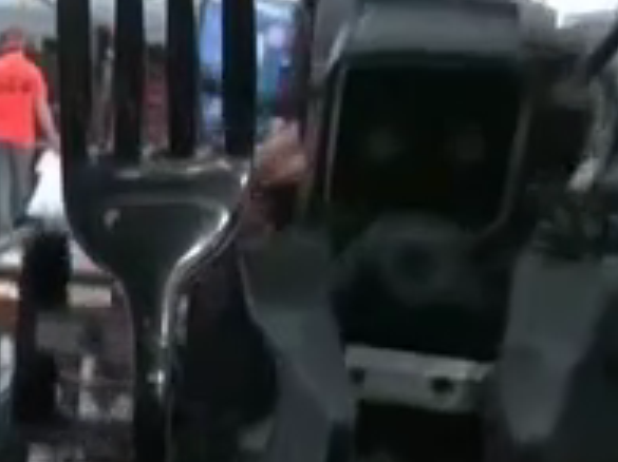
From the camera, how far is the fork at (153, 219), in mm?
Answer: 121
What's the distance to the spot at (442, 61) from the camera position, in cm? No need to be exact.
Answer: 26
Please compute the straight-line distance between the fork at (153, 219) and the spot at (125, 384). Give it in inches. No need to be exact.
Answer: 6
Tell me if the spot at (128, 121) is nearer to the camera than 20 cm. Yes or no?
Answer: Yes.
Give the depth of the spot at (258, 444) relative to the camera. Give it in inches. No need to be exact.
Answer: 9
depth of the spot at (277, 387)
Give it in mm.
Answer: 199
